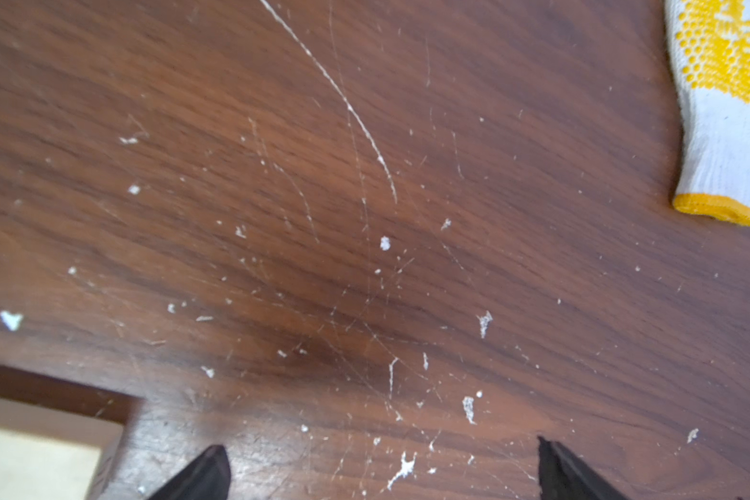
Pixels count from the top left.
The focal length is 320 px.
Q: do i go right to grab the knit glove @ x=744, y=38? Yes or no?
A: Yes.
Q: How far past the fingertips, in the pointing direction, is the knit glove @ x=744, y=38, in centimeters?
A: 13.7 cm.
